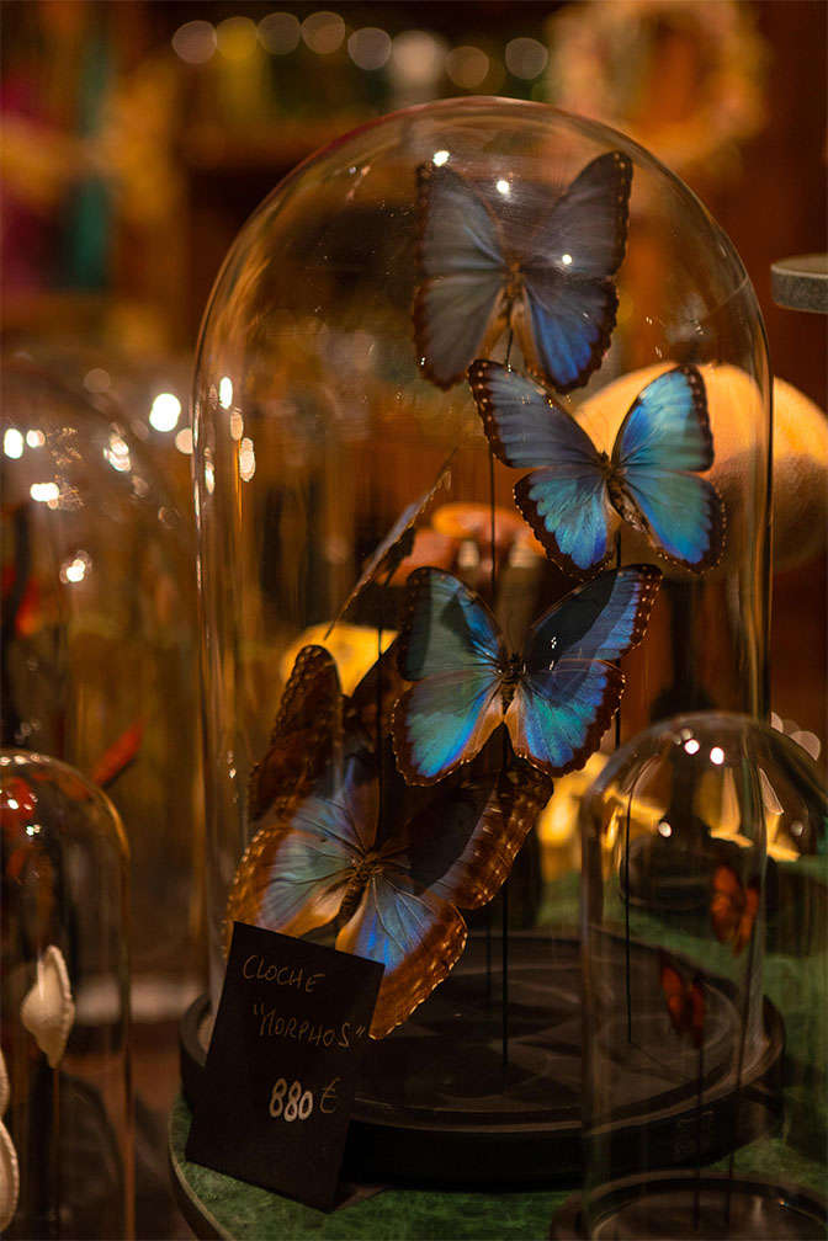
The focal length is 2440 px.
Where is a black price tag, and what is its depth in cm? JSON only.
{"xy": [284, 1064], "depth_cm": 96.3}
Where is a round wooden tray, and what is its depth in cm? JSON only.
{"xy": [539, 1092], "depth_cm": 97.8}
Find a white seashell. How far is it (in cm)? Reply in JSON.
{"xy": [49, 1005], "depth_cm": 100.5}
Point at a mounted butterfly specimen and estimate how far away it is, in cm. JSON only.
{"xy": [388, 869], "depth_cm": 96.3}
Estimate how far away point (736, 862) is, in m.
0.88
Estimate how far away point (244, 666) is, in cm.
107.0
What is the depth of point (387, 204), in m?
1.01
